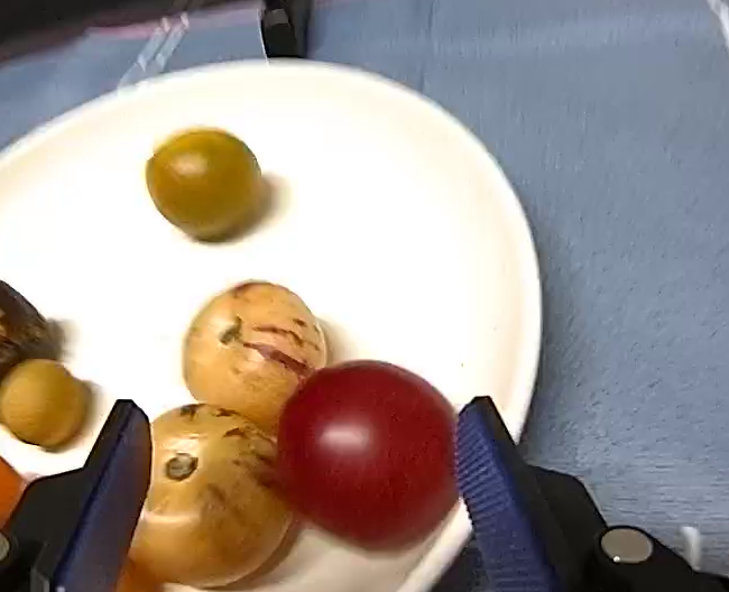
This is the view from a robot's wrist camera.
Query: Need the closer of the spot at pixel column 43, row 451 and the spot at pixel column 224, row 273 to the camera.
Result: The spot at pixel column 43, row 451.
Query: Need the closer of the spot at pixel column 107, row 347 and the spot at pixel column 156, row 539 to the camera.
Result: The spot at pixel column 156, row 539.
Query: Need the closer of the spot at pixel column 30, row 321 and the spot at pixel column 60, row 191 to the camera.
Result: The spot at pixel column 30, row 321.
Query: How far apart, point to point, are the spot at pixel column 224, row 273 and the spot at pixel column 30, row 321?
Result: ~6.9cm.
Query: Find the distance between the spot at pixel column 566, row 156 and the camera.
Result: ~23.2cm.
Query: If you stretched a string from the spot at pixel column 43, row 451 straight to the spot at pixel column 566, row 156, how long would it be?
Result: ~20.3cm.
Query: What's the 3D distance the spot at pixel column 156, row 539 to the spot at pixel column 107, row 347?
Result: ~9.9cm.
